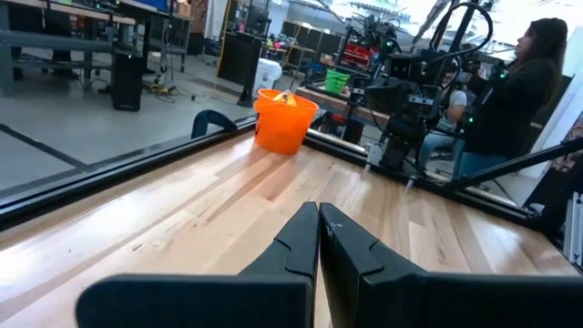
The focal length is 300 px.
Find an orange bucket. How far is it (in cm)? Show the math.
Position in the image: (284, 121)
Opposite edges: (258, 114), (306, 131)
Size in the image = √((306 − 258)² + (131 − 114)²) = 51 px
Actual size ≈ 11.5 cm
Depth = focal length × actual size ÷ size in the image = 300 × 11.5 ÷ 51 = 67.6 cm
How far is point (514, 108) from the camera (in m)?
1.66
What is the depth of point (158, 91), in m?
3.96
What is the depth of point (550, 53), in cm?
161.0
